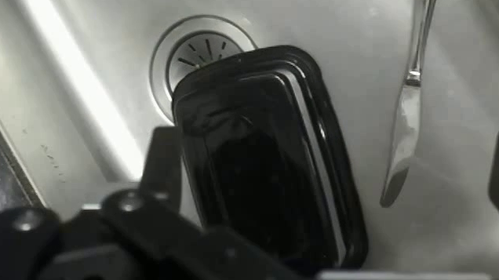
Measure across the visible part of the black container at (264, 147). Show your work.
True size ≈ 14.4 cm
Edge pixels: (191, 186), (345, 148)
Apparent size = √((345 − 191)² + (186 − 148)²) = 159 px
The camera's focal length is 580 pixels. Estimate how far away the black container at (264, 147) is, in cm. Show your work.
Distance from the camera = focal length × true size ÷ apparent size = 580 × 14.4 ÷ 159 = 52.5 cm
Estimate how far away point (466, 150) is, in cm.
48.7
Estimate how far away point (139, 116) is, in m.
0.575
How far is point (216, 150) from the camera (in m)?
0.520
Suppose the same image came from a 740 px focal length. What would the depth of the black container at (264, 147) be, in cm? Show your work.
Distance from the camera = focal length × true size ÷ apparent size = 740 × 14.4 ÷ 159 = 67.0 cm
